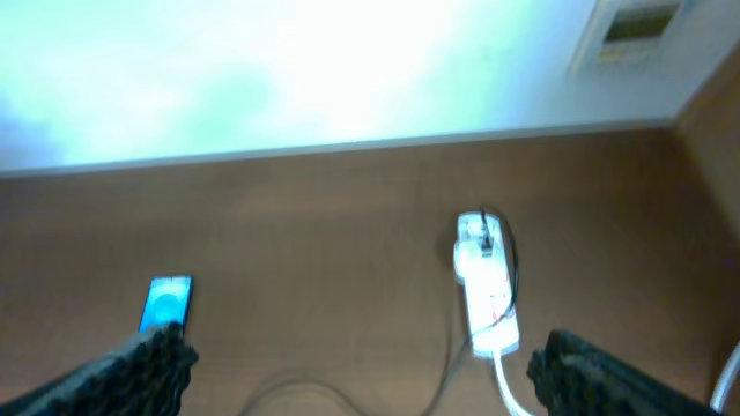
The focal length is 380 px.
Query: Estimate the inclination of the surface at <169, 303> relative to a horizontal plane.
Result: 1°
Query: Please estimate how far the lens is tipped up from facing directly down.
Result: 31°
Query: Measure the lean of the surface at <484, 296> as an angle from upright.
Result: 85°
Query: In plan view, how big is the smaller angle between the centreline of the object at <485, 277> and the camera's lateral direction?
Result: 88°
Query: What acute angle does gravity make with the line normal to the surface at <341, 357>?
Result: 0°
